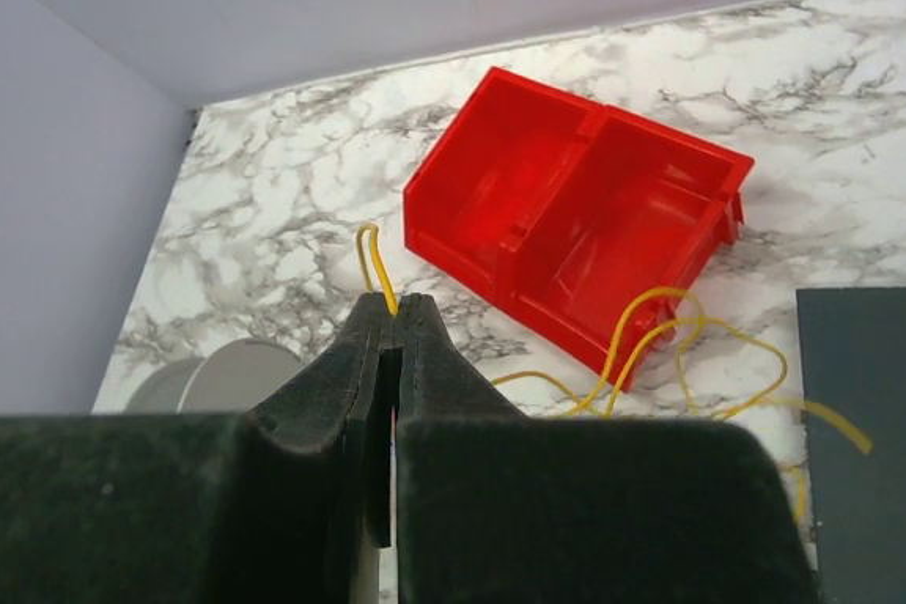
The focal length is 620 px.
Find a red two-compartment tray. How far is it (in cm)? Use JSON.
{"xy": [563, 203], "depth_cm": 48.7}
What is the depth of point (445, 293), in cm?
58.0
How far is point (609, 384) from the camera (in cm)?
47.4
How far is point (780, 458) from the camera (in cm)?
40.3
